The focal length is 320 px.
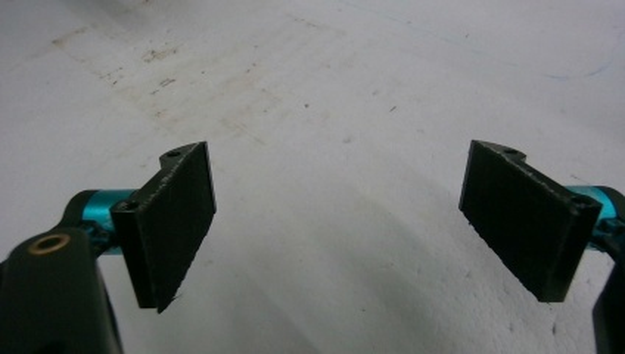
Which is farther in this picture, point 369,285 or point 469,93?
point 469,93

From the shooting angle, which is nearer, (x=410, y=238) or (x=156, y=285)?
(x=156, y=285)

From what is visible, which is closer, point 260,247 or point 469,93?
point 260,247

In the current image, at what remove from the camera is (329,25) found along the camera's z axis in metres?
0.214

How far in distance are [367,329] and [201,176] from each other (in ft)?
0.241

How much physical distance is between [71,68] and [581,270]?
0.275 meters

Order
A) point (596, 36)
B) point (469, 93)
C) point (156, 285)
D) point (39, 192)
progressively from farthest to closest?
1. point (596, 36)
2. point (469, 93)
3. point (39, 192)
4. point (156, 285)

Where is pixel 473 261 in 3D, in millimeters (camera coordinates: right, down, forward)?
(60, 31, 117)

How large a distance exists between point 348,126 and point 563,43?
0.503ft

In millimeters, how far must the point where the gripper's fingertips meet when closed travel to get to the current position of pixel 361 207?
23

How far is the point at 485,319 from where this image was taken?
0.350 ft

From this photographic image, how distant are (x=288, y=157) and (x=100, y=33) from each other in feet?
0.569

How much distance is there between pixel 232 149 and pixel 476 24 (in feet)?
0.598

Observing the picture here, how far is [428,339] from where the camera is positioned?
0.104 meters

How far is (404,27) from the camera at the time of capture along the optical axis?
211 millimetres

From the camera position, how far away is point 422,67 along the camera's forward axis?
18.5cm

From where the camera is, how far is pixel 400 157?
147 millimetres

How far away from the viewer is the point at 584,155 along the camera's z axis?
144 millimetres

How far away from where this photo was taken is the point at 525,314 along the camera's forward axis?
0.107 meters

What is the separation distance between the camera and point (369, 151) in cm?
14.9

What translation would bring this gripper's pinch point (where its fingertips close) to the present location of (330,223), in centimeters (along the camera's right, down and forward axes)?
(-0.1, 1.2, 1.6)

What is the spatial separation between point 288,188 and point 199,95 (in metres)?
0.080

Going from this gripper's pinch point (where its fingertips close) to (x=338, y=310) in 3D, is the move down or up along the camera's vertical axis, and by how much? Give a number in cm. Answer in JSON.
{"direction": "down", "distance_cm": 3.9}

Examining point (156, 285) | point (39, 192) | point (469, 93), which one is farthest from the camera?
point (469, 93)

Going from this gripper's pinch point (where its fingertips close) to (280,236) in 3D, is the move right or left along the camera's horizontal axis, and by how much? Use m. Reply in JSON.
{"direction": "left", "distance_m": 0.021}

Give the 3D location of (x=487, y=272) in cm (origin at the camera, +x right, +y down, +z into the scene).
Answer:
(6.3, 3.5, 11.5)

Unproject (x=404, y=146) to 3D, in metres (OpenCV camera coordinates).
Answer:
(0.043, -0.014, 0.150)
